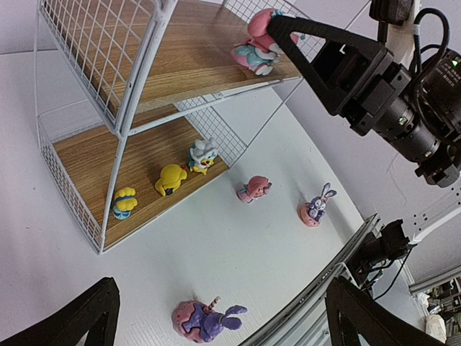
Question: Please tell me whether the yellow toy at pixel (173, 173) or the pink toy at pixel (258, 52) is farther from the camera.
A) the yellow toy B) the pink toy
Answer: A

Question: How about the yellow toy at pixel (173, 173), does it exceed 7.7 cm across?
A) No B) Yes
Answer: A

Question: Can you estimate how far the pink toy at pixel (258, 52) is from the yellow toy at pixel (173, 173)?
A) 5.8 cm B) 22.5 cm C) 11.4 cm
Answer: B

